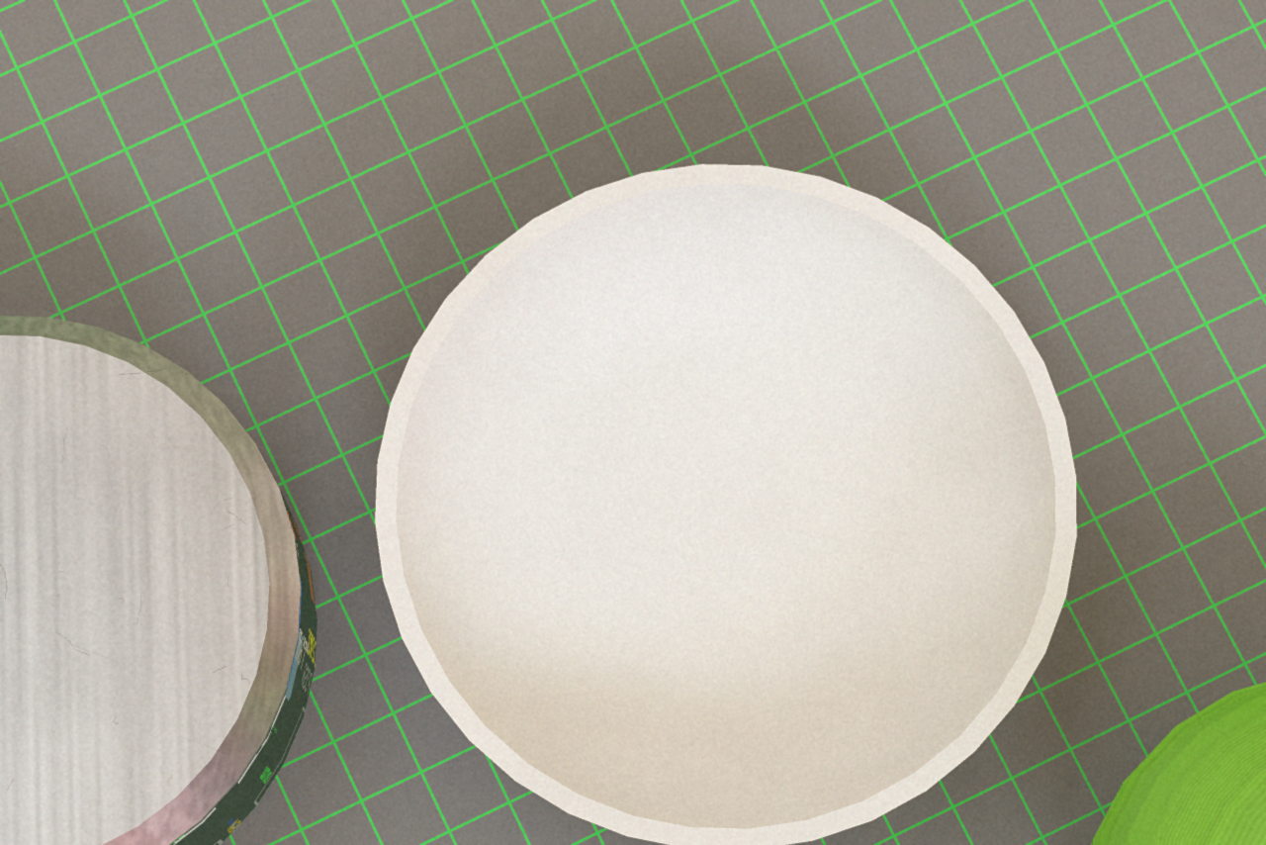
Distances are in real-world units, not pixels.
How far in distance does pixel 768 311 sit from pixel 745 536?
3.5cm

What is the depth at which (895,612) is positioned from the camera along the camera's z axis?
0.532m

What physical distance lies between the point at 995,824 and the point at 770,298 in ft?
0.282

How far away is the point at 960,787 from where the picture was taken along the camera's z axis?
53.1 centimetres

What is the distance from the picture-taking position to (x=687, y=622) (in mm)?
533

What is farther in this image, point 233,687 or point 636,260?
point 636,260

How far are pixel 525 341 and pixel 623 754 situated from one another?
0.064m

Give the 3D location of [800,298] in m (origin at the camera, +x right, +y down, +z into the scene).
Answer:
(0.025, -0.019, 0.539)

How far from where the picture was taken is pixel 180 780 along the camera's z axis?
496 mm

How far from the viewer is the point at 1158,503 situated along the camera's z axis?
0.541m

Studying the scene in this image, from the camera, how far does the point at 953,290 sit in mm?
524

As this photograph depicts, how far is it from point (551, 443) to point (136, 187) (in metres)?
0.078

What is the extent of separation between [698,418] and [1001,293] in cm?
5.1

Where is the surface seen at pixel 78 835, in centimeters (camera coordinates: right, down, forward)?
(-7.7, 5.7, 49.4)

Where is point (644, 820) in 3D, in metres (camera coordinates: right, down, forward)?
(0.002, 0.056, 0.502)

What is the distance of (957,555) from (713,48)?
0.297 ft

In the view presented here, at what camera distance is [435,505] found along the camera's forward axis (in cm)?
52.5

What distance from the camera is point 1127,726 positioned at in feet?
1.748

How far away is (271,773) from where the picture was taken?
0.522 metres

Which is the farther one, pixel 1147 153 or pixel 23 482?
pixel 1147 153
